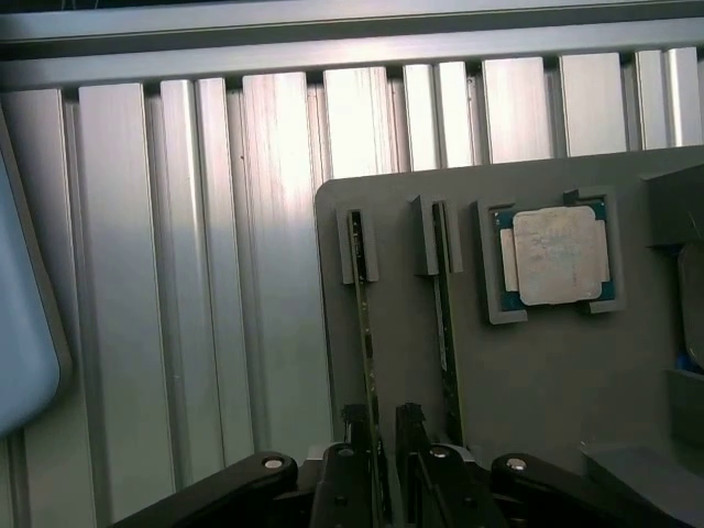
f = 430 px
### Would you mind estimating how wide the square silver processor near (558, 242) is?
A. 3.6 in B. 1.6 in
B

